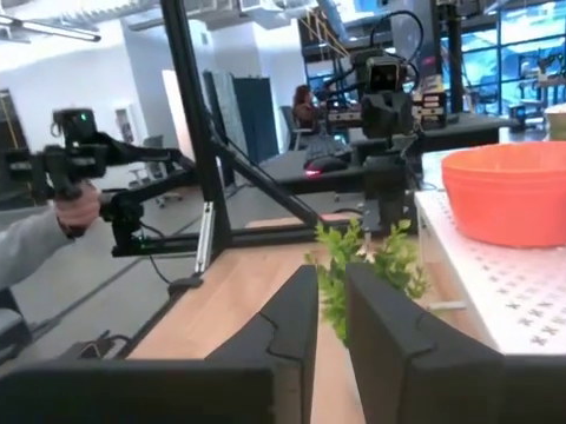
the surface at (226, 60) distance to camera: 5.2 m.
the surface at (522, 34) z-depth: 4.3 m.
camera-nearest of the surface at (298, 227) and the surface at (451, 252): The surface at (451, 252).
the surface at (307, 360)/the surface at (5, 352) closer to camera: The surface at (307, 360).
